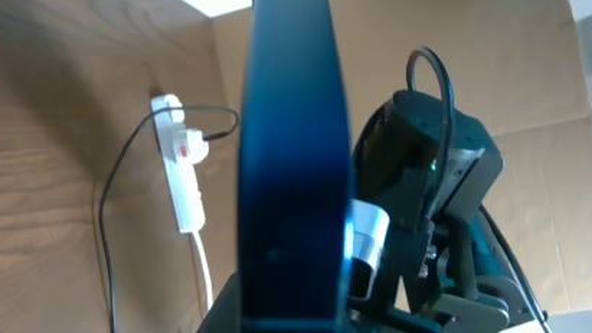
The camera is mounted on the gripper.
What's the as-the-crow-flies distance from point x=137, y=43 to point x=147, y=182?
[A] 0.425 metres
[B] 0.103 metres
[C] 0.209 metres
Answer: [C]
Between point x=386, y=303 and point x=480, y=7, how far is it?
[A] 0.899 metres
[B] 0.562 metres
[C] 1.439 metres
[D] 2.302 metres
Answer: [A]
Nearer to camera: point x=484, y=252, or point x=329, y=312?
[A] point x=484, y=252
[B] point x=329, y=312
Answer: [B]
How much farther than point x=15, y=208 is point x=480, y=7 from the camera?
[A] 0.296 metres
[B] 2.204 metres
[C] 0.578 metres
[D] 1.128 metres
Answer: [C]
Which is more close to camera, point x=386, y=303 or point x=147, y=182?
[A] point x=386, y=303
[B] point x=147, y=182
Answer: [A]
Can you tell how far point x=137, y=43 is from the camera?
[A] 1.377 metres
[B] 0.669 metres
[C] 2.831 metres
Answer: [B]
